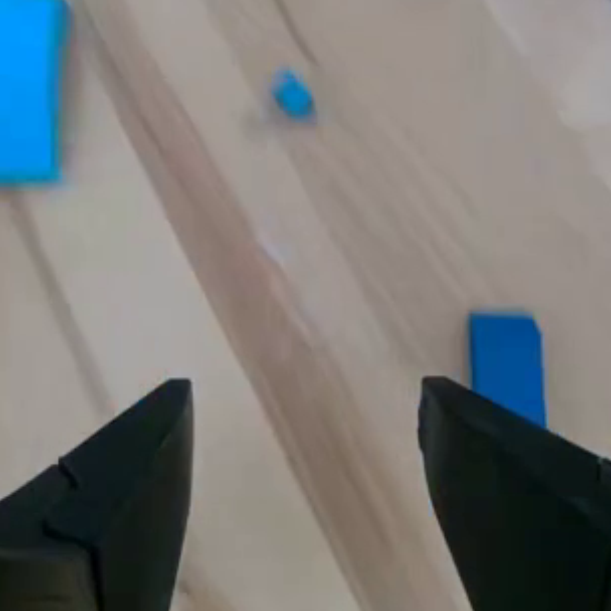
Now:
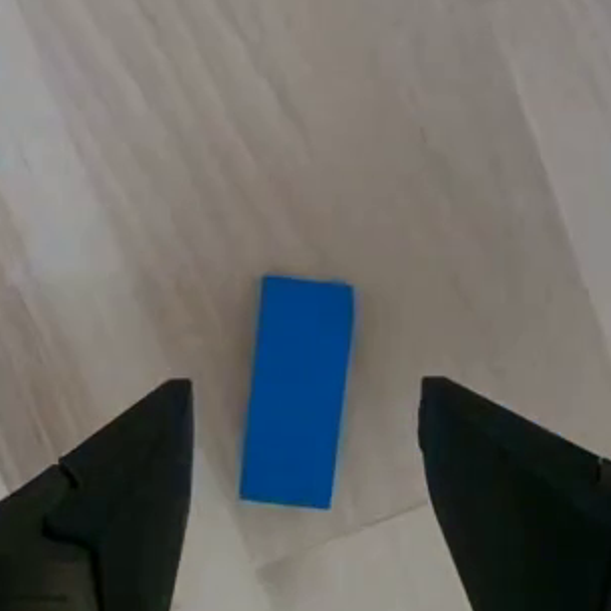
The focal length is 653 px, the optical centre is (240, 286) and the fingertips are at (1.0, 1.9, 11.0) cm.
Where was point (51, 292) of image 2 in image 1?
[326, 339]
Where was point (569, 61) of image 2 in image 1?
out of view
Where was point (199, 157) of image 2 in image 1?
[416, 240]
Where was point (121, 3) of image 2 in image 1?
[358, 157]
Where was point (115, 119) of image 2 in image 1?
[360, 225]
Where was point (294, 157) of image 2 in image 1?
[478, 237]
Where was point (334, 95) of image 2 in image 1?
[498, 198]
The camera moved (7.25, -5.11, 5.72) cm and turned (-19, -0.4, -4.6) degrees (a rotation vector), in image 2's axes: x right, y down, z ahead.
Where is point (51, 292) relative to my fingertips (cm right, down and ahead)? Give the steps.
Same point in image 1: (326, 339)
Lens distortion: small
Corrected for the turn = (326, 339) rotated by (19, 0.4, 4.6) degrees = (337, 126)
Disparity in x = 337 - 51 = 286 px
Pixels from centre = 337 - 240 = 97 px
Depth = (focal length * move right - pixels from centre * move ahead) / disparity = (653 * 7.25 - 97 * 5.72) / 286 = (4734.25 - 554.84) / 286 = 4179.41 / 286 = 14.6 cm
Right of the camera = (x - centre x) * depth / focal length = (51 - 240) * 14.6 / 653 = -4.2 cm
Down from the camera = (y - centre y) * depth / focal length = (292 - 286) * 14.6 / 653 = 0.1 cm
From the fingertips = (right, down, depth) - fingertips = (-4.2, 0.1, 14.6) - (1.0, 1.9, 11.0) = (-5.2, -1.8, 3.6) cm
Is that point where the fingertips would close? no
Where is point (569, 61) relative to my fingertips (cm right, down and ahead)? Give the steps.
Same point in image 1: out of view, so can't triangulate
Depth by eye ≈ 13.9 cm
Right of the camera = (x - centre x) * depth / focal length = (569 - 240) * 13.9 / 653 = 7.0 cm
Down from the camera = (y - centre y) * depth / focal length = (61 - 286) * 13.9 / 653 = -4.8 cm
From the fingertips = (right, down, depth) - fingertips = (7.0, -4.8, 13.9) - (1.0, 1.9, 11.0) = (6.0, -6.7, 2.9) cm
Is that point where the fingertips would close? no
